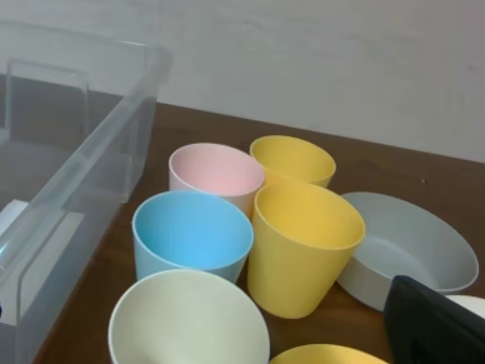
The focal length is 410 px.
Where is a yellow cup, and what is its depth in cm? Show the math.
Location: (306, 220)
Opposite edges: (299, 316), (312, 186)
Size in the image = √((312 - 299)² + (316 - 186)²) = 131 px
Real size ≈ 9.8 cm
Distance from the camera = focal length · real size / size in the image = 410 · 9.8 / 131 = 30.7 cm
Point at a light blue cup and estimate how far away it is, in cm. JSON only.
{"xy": [193, 229], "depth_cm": 29.6}
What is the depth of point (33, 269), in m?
0.202
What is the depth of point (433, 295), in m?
0.080
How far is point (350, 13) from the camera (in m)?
0.519
